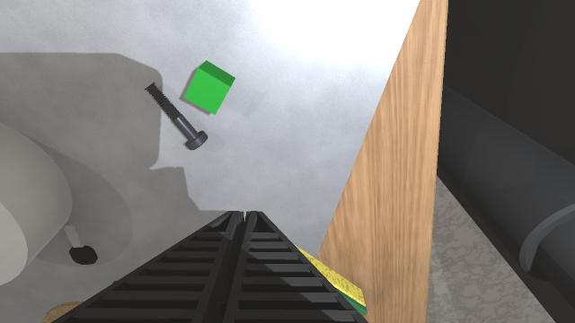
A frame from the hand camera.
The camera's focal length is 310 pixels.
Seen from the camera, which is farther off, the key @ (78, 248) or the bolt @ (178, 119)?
The key

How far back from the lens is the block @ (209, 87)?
174 millimetres

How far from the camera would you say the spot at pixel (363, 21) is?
176 millimetres

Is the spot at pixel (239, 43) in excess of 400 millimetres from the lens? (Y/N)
N

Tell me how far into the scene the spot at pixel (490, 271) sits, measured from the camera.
1437 millimetres

